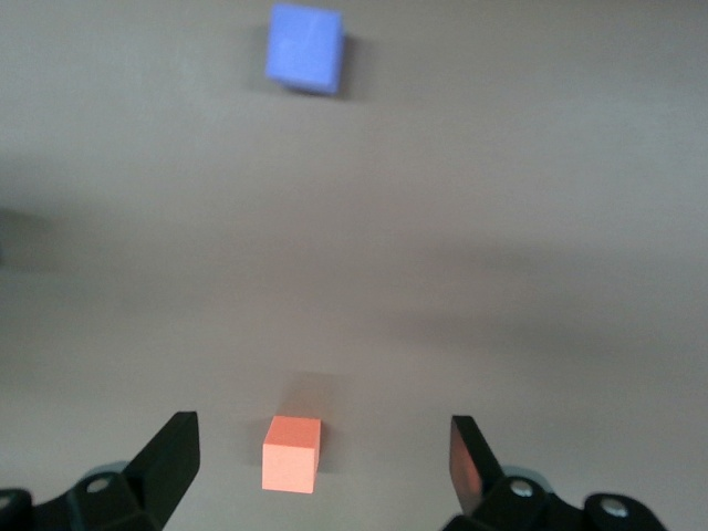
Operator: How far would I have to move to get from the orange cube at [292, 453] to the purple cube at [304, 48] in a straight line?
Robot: 429 millimeters
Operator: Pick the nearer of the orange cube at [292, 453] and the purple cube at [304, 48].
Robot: the purple cube
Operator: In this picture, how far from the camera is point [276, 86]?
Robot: 444 millimeters
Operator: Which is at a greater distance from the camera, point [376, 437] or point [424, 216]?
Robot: point [376, 437]
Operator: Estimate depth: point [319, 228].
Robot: 482 millimeters
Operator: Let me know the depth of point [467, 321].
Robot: 505 millimeters
